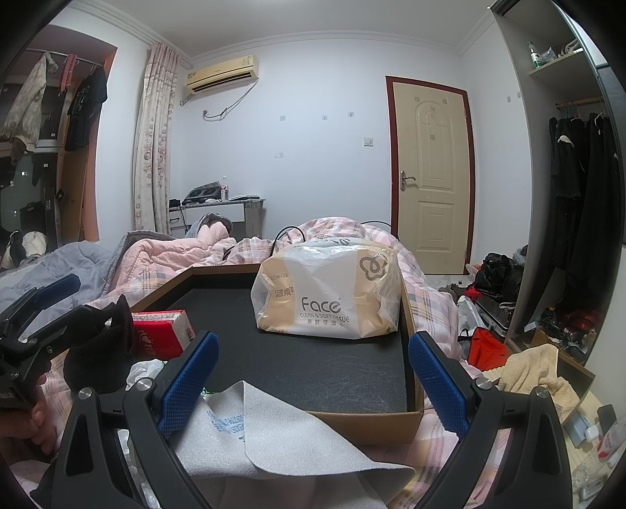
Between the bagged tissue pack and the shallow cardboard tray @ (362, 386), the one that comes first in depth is the shallow cardboard tray.
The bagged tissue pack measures 3.6 inches across.
